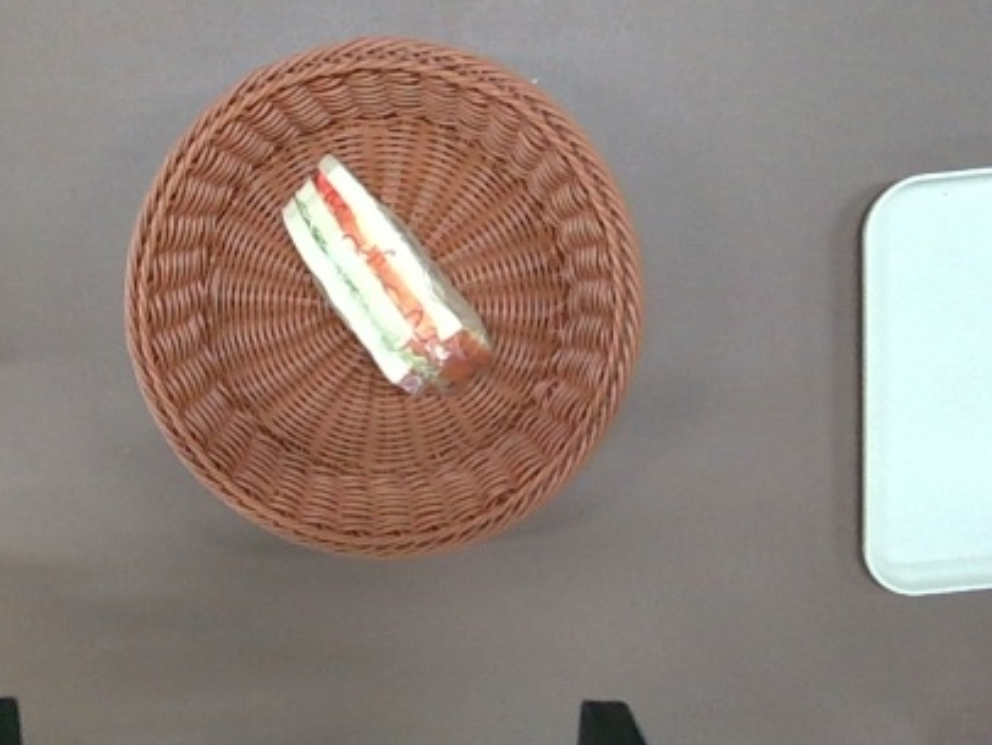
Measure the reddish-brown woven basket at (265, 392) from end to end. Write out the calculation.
Actual size ≈ 29.2 cm
Edges: (384, 40), (384, 555)
Size in the image = 555 - 40 = 515 px
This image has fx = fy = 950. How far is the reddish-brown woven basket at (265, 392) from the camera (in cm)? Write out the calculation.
Depth = focal length * actual size / size in the image = 950 * 29.2 / 515 = 53.9 cm
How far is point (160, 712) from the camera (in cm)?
65.6
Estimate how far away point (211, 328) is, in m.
0.59
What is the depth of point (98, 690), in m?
0.66
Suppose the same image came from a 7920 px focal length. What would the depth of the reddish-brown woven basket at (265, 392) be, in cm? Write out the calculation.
Depth = focal length * actual size / size in the image = 7920 * 29.2 / 515 = 449.1 cm
